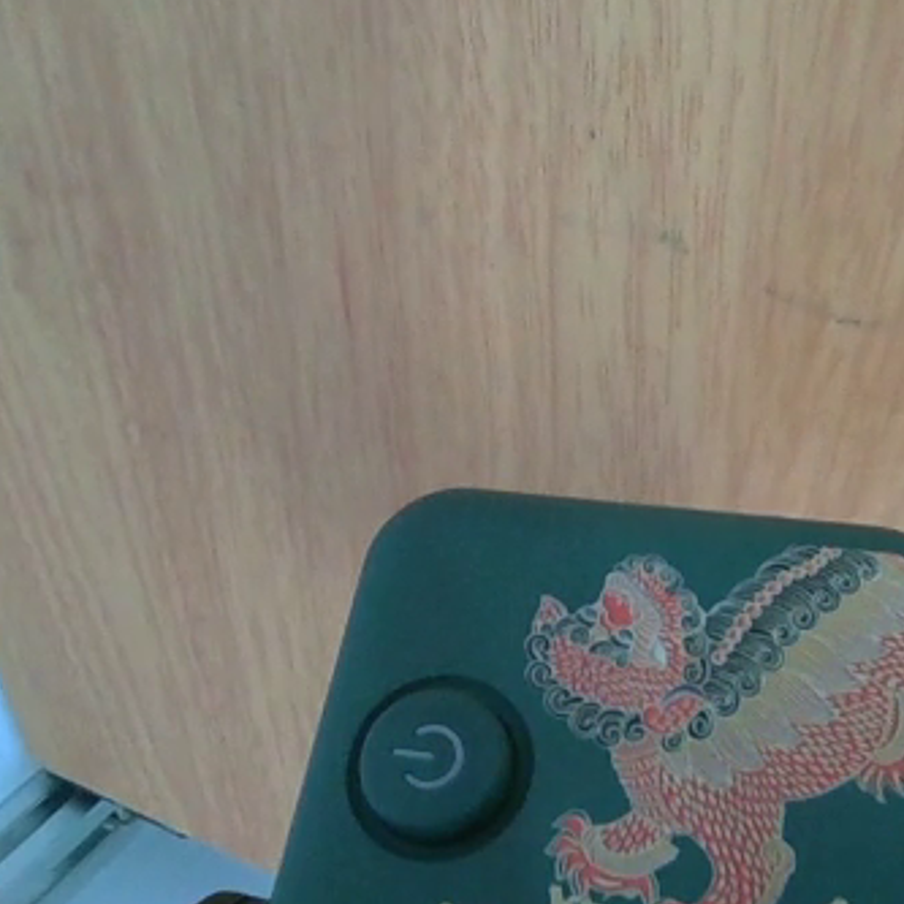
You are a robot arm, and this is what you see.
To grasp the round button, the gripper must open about 13 mm.
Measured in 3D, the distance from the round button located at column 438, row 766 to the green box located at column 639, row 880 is 18 mm.
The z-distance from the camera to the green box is 79 mm.
